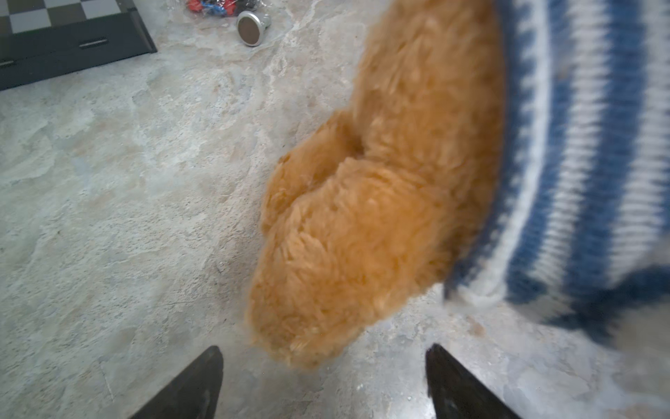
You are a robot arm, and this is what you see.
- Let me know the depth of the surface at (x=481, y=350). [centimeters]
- 16.7cm
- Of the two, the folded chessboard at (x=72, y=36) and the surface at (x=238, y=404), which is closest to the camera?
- the surface at (x=238, y=404)
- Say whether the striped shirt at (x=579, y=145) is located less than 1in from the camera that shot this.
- no
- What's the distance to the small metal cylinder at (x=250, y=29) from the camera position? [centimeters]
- 26.0cm
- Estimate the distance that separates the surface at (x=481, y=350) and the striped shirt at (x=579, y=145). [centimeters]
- 16.6cm
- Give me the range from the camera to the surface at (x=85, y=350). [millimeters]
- 146mm
